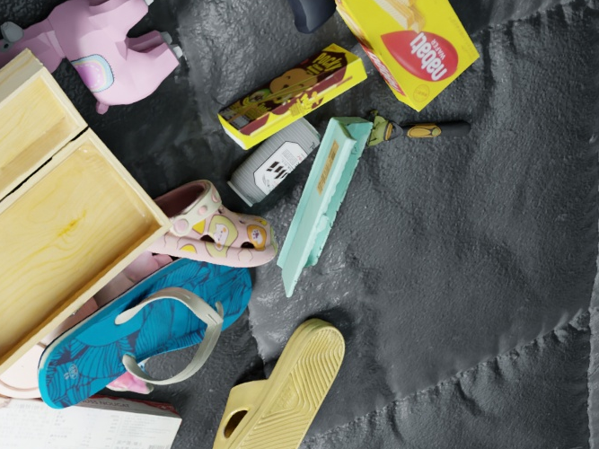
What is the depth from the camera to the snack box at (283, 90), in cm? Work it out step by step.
Edge pixels: (228, 135), (359, 58)
True size across the line of sight ≈ 15.8 cm
Size in the image = √((359 - 228)² + (135 - 58)²) = 152 px
Focal length ≈ 820 px
Depth = focal length × true size / size in the image = 820 × 15.8 / 152 = 85.2 cm
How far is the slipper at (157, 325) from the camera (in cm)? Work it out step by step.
Edge pixels: (48, 405), (249, 270)
True size across the line of sight ≈ 25.6 cm
Size in the image = √((249 - 48)² + (405 - 270)²) = 242 px
Depth = focal length × true size / size in the image = 820 × 25.6 / 242 = 86.7 cm
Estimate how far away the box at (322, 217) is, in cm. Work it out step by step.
Edge pixels: (357, 117), (285, 295)
True size across the line of sight ≈ 21.0 cm
Size in the image = √((357 - 285)² + (295 - 117)²) = 192 px
Depth = focal length × true size / size in the image = 820 × 21.0 / 192 = 89.7 cm
